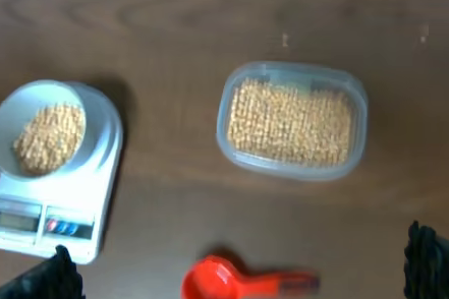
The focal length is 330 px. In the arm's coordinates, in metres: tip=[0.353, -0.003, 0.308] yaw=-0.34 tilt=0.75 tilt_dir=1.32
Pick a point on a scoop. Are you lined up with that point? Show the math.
Scoop: pixel (216, 286)
Spot straight below the gripper: (252, 262)
Offset right in the picture ≈ -0.041 m
Offset up in the picture ≈ -0.026 m
Picture right, in the arm's axes = (cos(yaw), sin(yaw)) = (cos(-0.34), sin(-0.34)) = (0.943, -0.333)
Picture up, in the arm's axes = (-sin(yaw), cos(yaw)) = (0.333, 0.943)
Move = offset right × picture right + offset up × picture up = -0.041 × (0.943, -0.333) + (-0.026) × (0.333, 0.943) = (-0.047, -0.011) m
New position = tip + move = (0.353, -0.003) + (-0.047, -0.011) = (0.306, -0.014) m
Distance to move = √((-0.047)² + (-0.011)²) = 0.048 m
Lined up (within 0.02 m)? 0.048 ≥ 0.02, so no
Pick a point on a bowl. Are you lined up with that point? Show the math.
Bowl: pixel (309, 77)
Spot straight below the gripper: (252, 262)
Offset right in the picture ≈ 0.069 m
Offset up in the picture ≈ 0.203 m
Picture right, in the arm's axes = (cos(yaw), sin(yaw)) = (cos(-0.34), sin(-0.34)) = (0.943, -0.333)
Picture up, in the arm's axes = (-sin(yaw), cos(yaw)) = (0.333, 0.943)
Move = offset right × picture right + offset up × picture up = 0.069 × (0.943, -0.333) + 0.203 × (0.333, 0.943) = (0.133, 0.168) m
New position = tip + move = (0.353, -0.003) + (0.133, 0.168) = (0.486, 0.165) m
Distance to move = √(0.133² + 0.168²) = 0.214 m
Lined up (within 0.02 m)? 0.214 ≥ 0.02, so no
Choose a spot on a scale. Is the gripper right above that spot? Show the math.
Scale: pixel (46, 210)
Spot straight below the gripper: (252, 262)
Offset right in the picture ≈ -0.259 m
Offset up in the picture ≈ 0.061 m
Picture right, in the arm's axes = (cos(yaw), sin(yaw)) = (cos(-0.34), sin(-0.34)) = (0.943, -0.333)
Picture up, in the arm's axes = (-sin(yaw), cos(yaw)) = (0.333, 0.943)
Move = offset right × picture right + offset up × picture up = -0.259 × (0.943, -0.333) + 0.061 × (0.333, 0.943) = (-0.224, 0.144) m
New position = tip + move = (0.353, -0.003) + (-0.224, 0.144) = (0.129, 0.141) m
Distance to move = √((-0.224)² + 0.144²) = 0.266 m
Lined up (within 0.02 m)? 0.266 ≥ 0.02, so no
